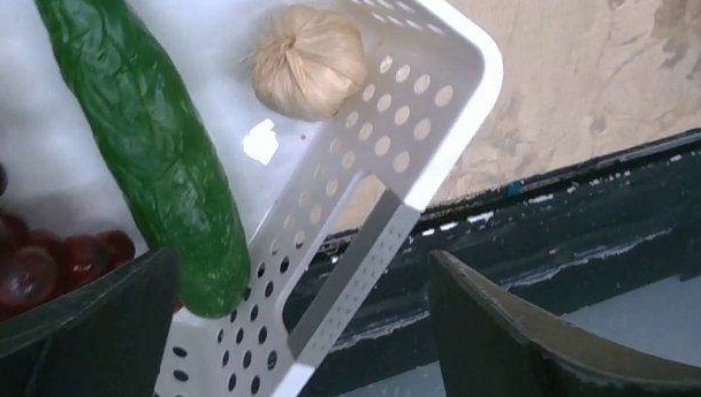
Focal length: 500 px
Between the green cucumber at (143, 128) and the spot at (138, 389), which is nearer the lens? Use a full sentence.
Of the spot at (138, 389) and the green cucumber at (143, 128), the lower depth value goes to the spot at (138, 389).

Where in the image do you see the white basket, and how far from the camera (in inches)?
(432, 128), 7 in

Looking at this photo, what's the depth of the pale garlic bulb? Use a full sentence.
The z-distance from the camera to the pale garlic bulb is 8 in.

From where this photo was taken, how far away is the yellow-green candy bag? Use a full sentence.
I'd need a view that shows the yellow-green candy bag, and this one doesn't.

